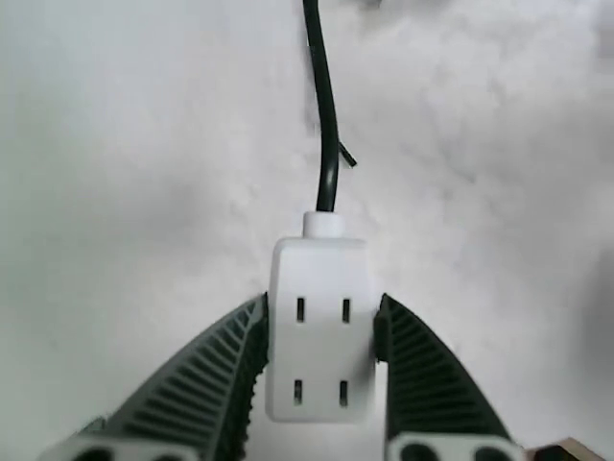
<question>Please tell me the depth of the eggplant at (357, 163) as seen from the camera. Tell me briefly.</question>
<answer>I can't spot any eggplant.</answer>
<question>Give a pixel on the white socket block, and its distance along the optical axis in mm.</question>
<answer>(320, 337), 119 millimeters</answer>
